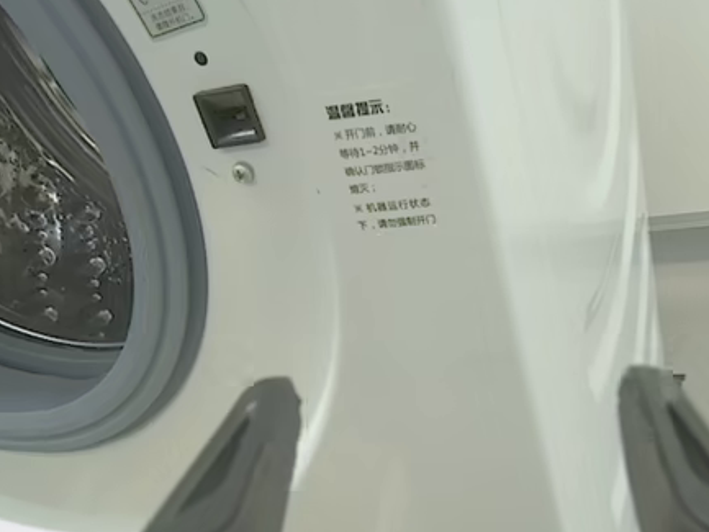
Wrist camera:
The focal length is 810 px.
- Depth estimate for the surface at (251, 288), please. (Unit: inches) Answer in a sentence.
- The depth of the surface at (251, 288) is 13.9 in.
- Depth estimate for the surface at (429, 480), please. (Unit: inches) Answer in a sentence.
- The depth of the surface at (429, 480) is 13.9 in.
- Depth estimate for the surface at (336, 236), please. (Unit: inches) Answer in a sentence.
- The depth of the surface at (336, 236) is 11.7 in.
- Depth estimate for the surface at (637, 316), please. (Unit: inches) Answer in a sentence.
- The depth of the surface at (637, 316) is 23.6 in.
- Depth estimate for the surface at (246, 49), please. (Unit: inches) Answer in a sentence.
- The depth of the surface at (246, 49) is 11.5 in.
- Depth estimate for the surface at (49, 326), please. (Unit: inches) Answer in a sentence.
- The depth of the surface at (49, 326) is 21.5 in.
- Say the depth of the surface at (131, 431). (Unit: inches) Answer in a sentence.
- The range from the camera to the surface at (131, 431) is 17.4 in.
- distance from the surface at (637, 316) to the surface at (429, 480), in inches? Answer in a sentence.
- The actual distance between the surface at (637, 316) and the surface at (429, 480) is close to 12.4 in.
